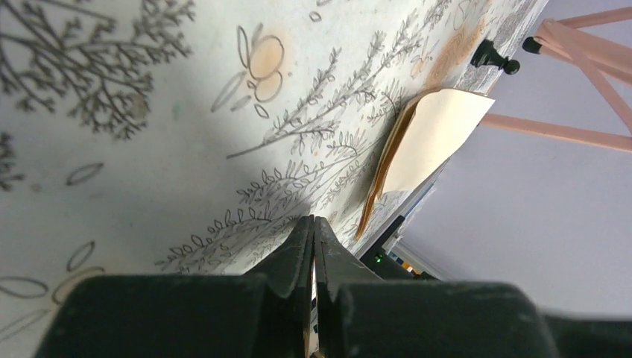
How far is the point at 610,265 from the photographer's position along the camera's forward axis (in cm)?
56.3

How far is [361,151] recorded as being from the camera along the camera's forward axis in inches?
6.38

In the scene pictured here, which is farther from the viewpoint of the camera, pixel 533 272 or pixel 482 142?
pixel 533 272

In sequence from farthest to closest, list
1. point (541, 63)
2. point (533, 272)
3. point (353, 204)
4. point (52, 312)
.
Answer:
point (533, 272) → point (541, 63) → point (353, 204) → point (52, 312)

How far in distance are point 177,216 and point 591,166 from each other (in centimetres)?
65.2

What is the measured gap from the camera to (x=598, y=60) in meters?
0.310

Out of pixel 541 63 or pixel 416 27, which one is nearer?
pixel 416 27

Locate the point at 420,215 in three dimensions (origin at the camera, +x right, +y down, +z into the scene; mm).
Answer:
(246, 80, 765)

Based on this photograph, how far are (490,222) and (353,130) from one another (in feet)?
2.103

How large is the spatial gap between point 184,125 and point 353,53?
0.059 meters

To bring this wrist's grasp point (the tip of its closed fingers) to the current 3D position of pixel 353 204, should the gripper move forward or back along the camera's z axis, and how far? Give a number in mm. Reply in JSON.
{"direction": "forward", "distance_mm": 68}

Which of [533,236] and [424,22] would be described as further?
[533,236]

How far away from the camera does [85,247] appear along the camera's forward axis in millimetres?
60

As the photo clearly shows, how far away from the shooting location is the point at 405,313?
1.24 inches

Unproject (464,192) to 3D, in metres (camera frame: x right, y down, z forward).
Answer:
(0.309, 0.020, 0.671)

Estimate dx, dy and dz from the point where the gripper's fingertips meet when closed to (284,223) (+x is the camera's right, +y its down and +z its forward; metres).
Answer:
(-0.012, -0.001, -0.014)

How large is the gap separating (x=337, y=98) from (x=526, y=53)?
539 mm

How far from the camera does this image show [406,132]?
0.183 m

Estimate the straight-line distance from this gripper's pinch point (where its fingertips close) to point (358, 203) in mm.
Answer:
83

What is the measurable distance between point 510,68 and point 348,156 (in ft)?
0.568

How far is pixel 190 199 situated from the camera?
77 millimetres

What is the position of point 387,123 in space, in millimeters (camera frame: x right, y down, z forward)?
(37, -31, 168)

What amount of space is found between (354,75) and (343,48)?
0.016 m

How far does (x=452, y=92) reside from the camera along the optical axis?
0.680 feet

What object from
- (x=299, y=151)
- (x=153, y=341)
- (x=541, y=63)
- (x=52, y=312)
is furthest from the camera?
(x=541, y=63)

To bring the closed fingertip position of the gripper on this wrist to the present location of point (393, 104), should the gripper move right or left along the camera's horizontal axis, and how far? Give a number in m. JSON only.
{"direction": "right", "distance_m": 0.040}

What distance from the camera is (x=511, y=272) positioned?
686 mm
